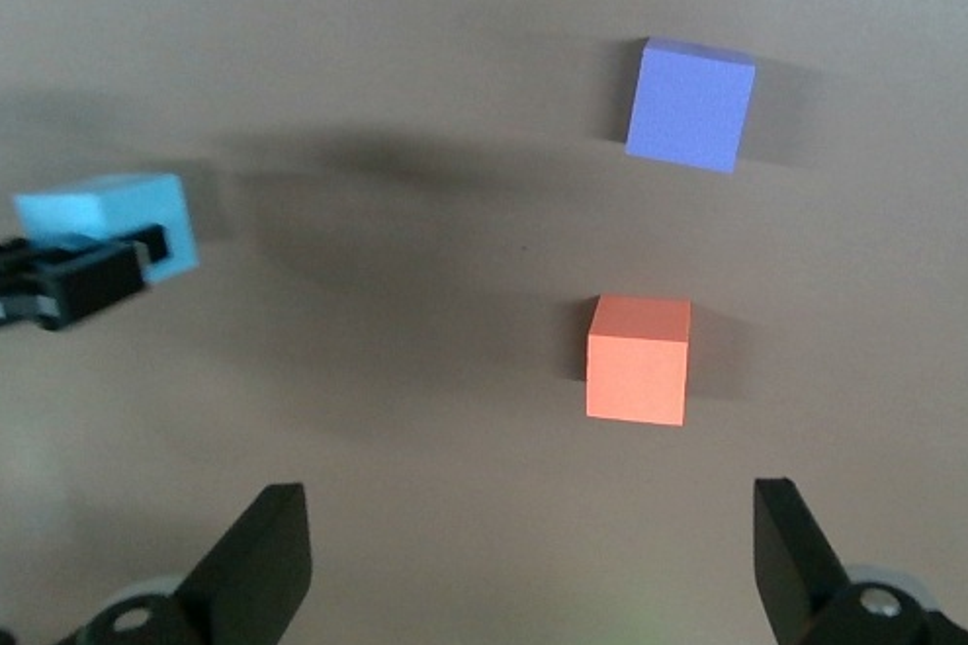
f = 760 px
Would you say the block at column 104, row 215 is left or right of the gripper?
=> left
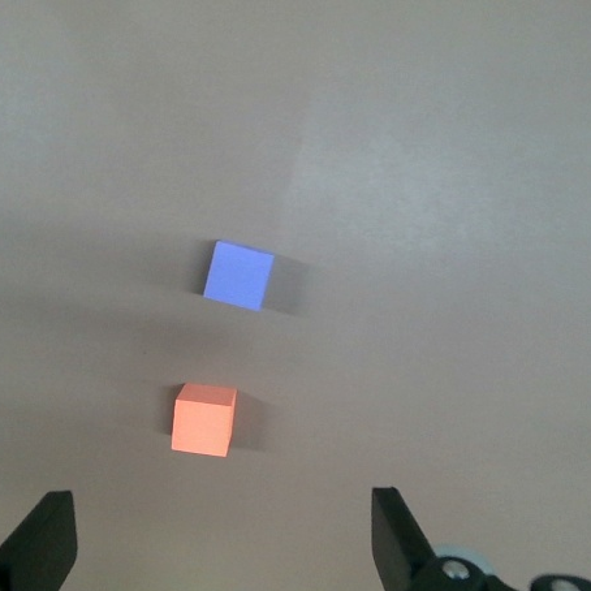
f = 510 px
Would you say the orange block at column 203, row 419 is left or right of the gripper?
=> left
